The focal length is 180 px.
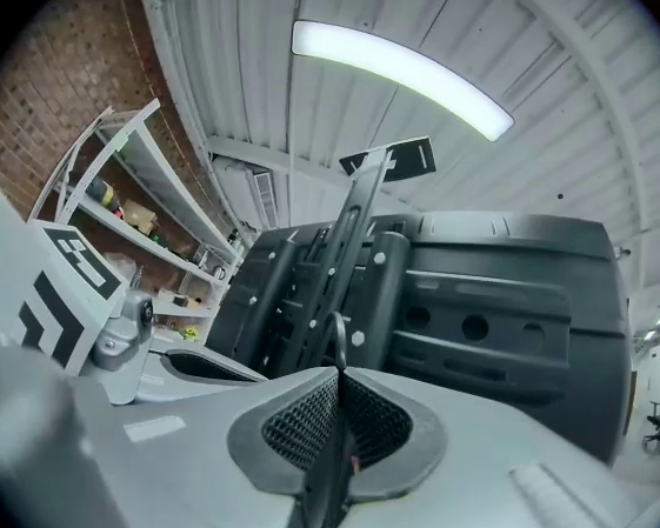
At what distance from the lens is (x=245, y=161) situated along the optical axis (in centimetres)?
183.2

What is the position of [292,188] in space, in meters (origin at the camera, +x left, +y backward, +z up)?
(0.469, -2.118, 0.931)

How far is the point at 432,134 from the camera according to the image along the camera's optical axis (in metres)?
1.102

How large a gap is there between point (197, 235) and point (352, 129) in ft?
7.005

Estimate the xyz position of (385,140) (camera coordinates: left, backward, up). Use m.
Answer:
(-0.448, -1.311, 1.053)

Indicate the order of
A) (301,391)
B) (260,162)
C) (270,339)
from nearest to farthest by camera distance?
(301,391), (270,339), (260,162)

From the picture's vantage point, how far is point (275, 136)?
1.617 meters

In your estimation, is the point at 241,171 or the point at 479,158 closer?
the point at 479,158

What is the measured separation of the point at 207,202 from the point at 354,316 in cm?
270.5

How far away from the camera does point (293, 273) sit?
0.355 meters

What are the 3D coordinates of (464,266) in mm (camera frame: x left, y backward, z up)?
(-232, -261, -1)

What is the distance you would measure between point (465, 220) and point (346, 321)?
339 mm

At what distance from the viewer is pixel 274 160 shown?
1.725 metres

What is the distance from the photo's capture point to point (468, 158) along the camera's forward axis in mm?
1122

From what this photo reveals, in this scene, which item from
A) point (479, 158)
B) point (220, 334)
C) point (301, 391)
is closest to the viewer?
point (301, 391)

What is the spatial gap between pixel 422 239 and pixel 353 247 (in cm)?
16.1

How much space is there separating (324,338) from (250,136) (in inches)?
88.70

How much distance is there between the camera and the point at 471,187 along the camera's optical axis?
1.342m

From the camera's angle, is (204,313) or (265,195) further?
(265,195)

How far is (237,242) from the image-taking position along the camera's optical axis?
222.6 centimetres

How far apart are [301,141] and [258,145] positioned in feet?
1.798

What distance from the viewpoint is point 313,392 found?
7.3 centimetres

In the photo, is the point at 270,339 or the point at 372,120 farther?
the point at 372,120
